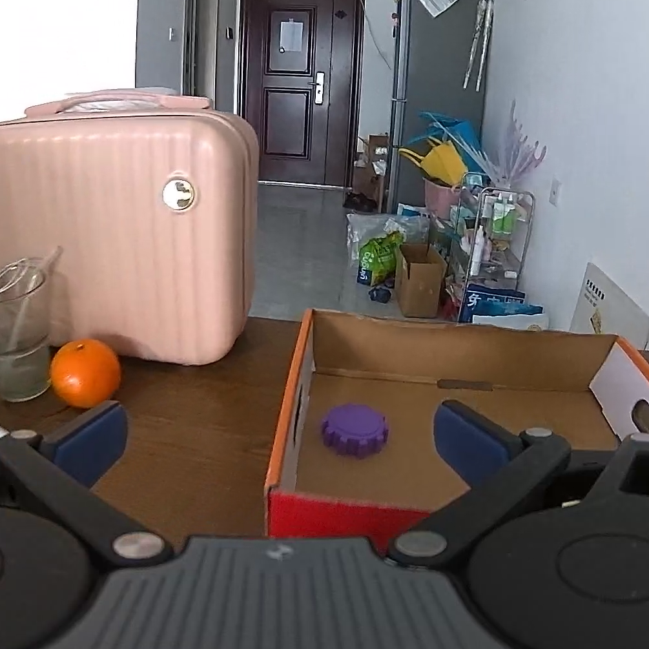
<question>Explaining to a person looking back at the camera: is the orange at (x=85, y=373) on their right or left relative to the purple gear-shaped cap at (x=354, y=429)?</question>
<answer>right</answer>
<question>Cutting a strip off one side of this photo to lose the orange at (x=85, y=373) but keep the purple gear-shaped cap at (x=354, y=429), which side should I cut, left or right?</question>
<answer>left</answer>
